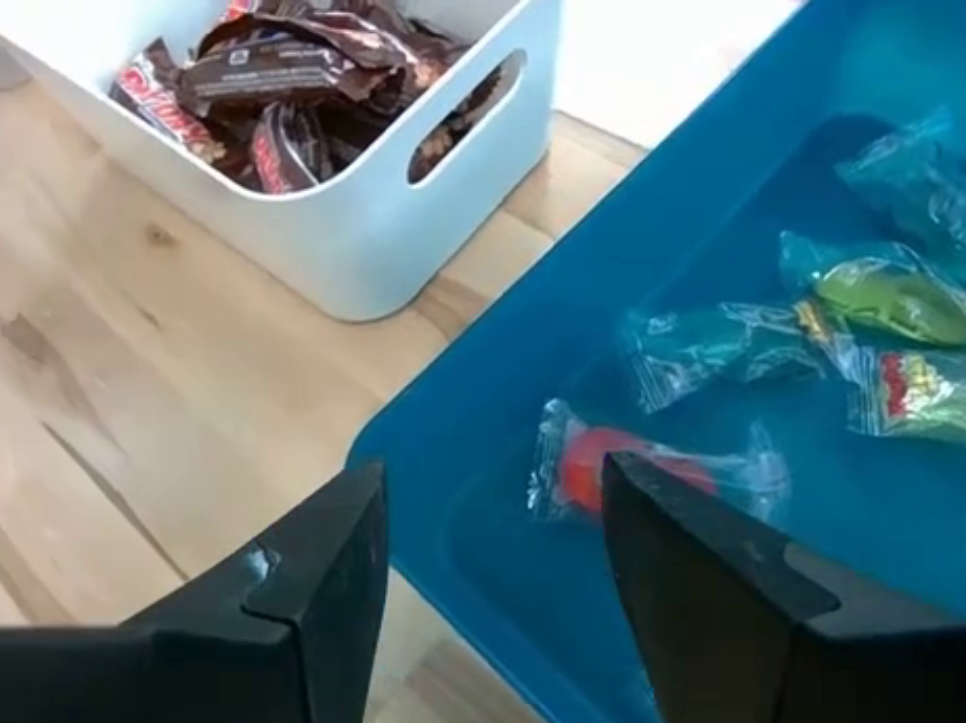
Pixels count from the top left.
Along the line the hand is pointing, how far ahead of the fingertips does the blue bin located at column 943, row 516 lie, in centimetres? 7.1 centimetres.
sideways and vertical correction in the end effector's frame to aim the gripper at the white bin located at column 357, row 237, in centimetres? Left: 3.9 centimetres; up: 2.2 centimetres.
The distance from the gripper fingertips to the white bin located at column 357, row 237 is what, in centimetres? 11.8 centimetres.
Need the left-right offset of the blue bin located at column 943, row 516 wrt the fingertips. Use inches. Right: 5.1 inches.
